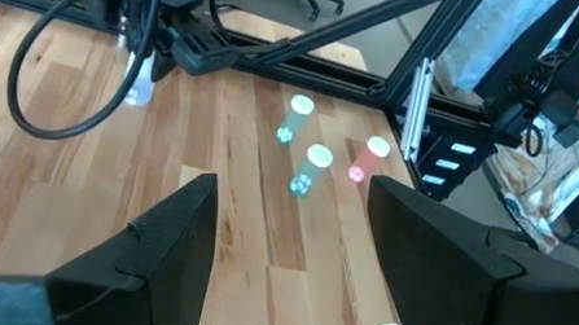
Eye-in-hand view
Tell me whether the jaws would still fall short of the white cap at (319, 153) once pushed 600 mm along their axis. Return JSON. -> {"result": false}
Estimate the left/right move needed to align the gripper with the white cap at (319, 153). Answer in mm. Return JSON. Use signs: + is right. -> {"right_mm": 48}
